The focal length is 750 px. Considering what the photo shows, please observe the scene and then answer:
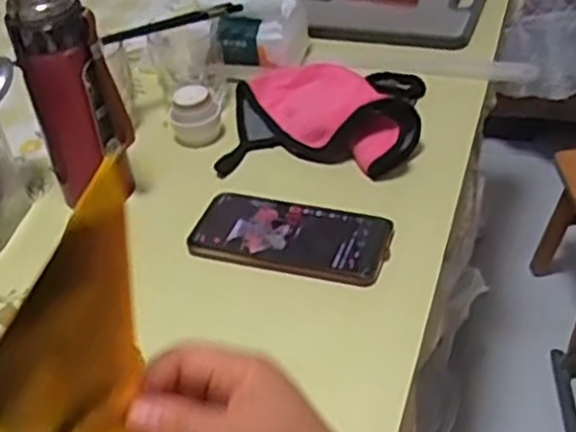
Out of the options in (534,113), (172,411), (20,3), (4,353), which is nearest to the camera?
(4,353)

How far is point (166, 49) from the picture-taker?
81.1 centimetres

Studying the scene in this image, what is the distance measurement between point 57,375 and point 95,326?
28 mm

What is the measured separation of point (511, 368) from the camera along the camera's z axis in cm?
119.4

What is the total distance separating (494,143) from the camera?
1.513 metres

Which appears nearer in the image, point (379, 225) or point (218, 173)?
point (379, 225)

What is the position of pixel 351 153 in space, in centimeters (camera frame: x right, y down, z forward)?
(6.0, -5.9, 71.0)

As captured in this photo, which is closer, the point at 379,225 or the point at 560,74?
the point at 379,225

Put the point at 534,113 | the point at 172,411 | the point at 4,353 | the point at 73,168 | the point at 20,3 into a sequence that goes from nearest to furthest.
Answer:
the point at 4,353 → the point at 172,411 → the point at 20,3 → the point at 73,168 → the point at 534,113

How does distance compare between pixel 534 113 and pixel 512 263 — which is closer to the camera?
pixel 512 263

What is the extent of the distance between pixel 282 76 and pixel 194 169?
0.556 ft

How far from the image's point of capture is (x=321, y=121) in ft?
2.391

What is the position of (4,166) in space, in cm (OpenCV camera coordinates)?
(-26.3, -4.6, 69.2)

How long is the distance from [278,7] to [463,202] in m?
0.290

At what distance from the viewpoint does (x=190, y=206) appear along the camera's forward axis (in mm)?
725

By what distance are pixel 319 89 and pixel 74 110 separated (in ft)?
0.868

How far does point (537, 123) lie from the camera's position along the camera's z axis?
4.935ft

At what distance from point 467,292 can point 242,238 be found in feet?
1.567

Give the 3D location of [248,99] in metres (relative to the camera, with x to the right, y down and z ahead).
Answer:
(-0.043, -0.127, 0.814)

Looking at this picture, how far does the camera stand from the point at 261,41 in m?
0.824

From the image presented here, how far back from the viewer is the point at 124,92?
79.0 centimetres

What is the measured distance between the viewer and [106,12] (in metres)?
1.121

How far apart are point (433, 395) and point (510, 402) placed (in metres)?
0.307
